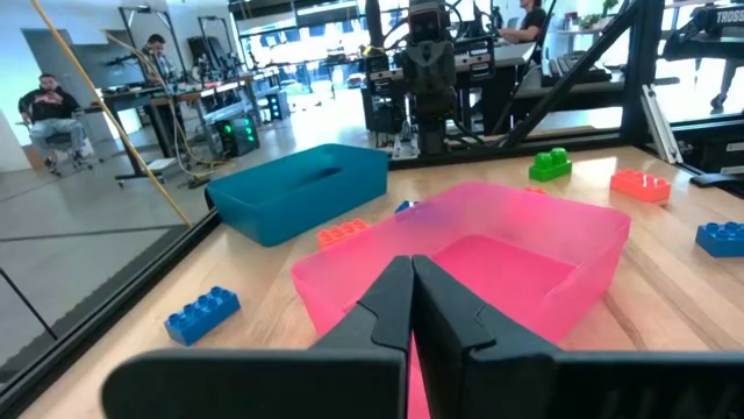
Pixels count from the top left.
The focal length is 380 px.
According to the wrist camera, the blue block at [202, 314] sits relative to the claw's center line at 6.3 inches down.
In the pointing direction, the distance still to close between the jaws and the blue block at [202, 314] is 8.3 inches.
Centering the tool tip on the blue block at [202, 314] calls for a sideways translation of 7.0 inches to the left.
